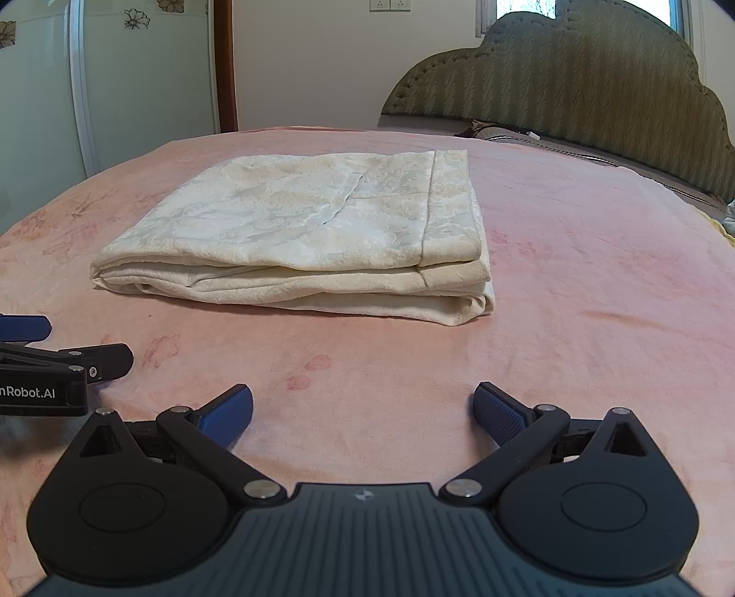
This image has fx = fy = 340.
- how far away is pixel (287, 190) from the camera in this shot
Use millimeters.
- about 274 millimeters
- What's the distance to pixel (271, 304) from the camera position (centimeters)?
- about 18.8 centimeters
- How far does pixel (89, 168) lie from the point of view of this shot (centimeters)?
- about 72.6 centimeters
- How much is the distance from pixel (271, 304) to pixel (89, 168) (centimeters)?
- about 103.9 centimeters
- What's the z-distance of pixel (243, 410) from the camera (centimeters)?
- about 12.3 centimeters
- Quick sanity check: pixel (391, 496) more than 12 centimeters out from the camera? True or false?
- false
